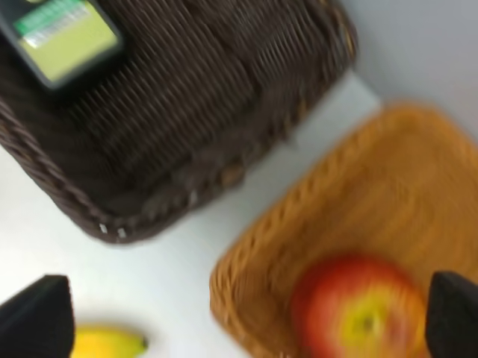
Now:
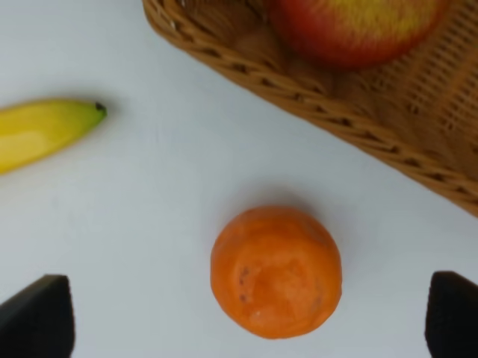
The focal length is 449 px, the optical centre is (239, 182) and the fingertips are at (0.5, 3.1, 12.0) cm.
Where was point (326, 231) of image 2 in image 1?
out of view
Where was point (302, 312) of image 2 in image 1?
out of view
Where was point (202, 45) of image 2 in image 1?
[242, 335]
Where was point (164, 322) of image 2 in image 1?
out of view
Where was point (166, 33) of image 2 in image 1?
[220, 321]
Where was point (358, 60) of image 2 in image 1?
out of view
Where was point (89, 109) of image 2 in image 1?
[137, 343]
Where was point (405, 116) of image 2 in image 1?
out of view
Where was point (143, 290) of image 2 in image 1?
out of view
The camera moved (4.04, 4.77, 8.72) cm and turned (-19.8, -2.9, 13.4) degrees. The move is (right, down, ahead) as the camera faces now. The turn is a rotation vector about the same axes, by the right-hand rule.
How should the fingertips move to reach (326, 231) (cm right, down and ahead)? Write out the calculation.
Same point in image 1: out of view, so can't triangulate
Depth by eye: about 24.8 cm
Right of the camera = (x - centre x) * depth / focal length = (326 - 239) * 24.8 / 449 = 4.8 cm
Down from the camera = (y - centre y) * depth / focal length = (231 - 182) * 24.8 / 449 = 2.7 cm
From the fingertips = (right, down, depth) - fingertips = (4.8, 2.7, 24.8) - (0.5, 3.1, 12.0) = (4.3, -0.4, 12.8) cm
Between the fingers? no
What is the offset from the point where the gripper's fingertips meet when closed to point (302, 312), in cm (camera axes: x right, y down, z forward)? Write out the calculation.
Same point in image 1: out of view, so can't triangulate
Depth by eye: about 22.5 cm
Right of the camera = (x - centre x) * depth / focal length = (302 - 239) * 22.5 / 449 = 3.2 cm
Down from the camera = (y - centre y) * depth / focal length = (312 - 182) * 22.5 / 449 = 6.5 cm
From the fingertips = (right, down, depth) - fingertips = (3.2, 6.5, 22.5) - (0.5, 3.1, 12.0) = (2.7, 3.4, 10.5) cm
Between the fingers? no
